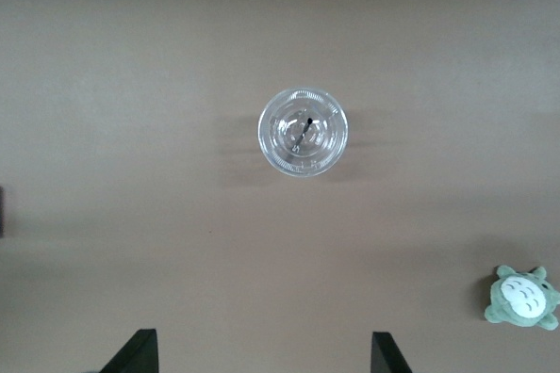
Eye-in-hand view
- distance from fingertips to the cup seen at x=304, y=133 (inches): 11
